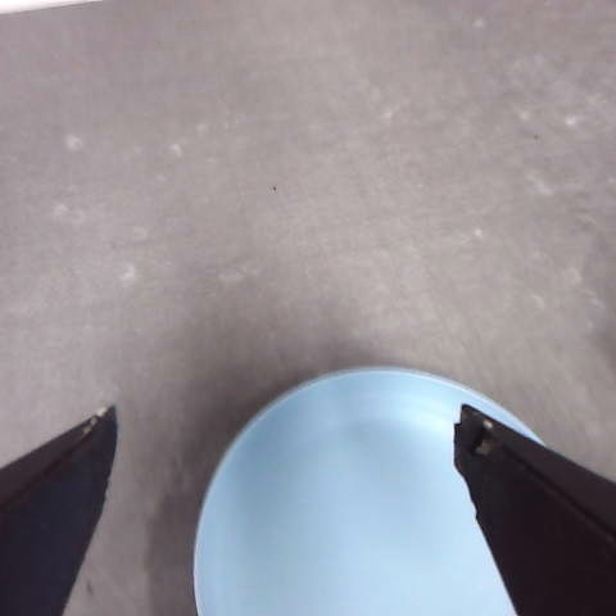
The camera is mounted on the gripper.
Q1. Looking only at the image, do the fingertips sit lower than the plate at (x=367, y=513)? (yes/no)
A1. no

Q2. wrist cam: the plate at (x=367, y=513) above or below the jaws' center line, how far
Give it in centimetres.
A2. down: 14.4

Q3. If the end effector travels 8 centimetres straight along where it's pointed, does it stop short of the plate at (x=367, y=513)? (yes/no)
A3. yes

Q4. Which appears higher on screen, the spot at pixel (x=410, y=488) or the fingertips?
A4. the fingertips

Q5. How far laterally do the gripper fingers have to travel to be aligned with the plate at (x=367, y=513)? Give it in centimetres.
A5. right: 4.4

